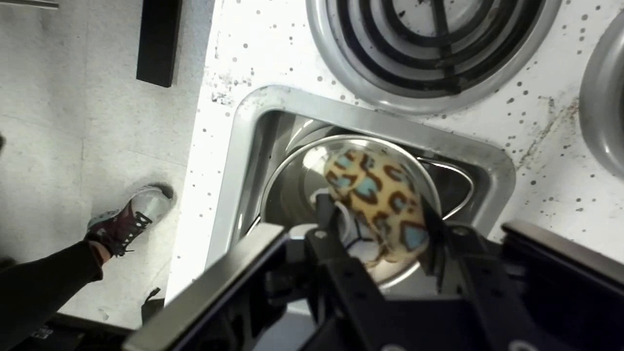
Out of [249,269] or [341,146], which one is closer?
[249,269]

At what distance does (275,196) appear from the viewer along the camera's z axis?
24.2 cm

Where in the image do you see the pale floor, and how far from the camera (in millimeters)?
(53, 161), 868 millimeters

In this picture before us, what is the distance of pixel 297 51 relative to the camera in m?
0.209

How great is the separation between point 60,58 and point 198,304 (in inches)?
35.50

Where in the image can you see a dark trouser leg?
(49, 287)

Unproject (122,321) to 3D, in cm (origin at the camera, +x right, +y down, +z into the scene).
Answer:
(-55.9, 42.9, 106.0)

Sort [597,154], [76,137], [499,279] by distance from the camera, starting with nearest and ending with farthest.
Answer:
[499,279], [597,154], [76,137]

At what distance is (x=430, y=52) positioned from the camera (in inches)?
7.95

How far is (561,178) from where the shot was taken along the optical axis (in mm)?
230

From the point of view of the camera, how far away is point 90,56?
0.767 metres

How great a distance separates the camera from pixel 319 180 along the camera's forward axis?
0.785 ft

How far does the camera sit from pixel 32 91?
0.805 m

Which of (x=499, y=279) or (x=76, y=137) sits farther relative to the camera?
(x=76, y=137)

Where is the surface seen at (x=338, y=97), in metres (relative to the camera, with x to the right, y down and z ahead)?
(0.016, -0.049, 0.219)

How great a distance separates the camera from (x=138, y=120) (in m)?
0.814

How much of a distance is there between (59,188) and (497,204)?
3.287ft

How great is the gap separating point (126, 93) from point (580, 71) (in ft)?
2.697

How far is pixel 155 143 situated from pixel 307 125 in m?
0.704
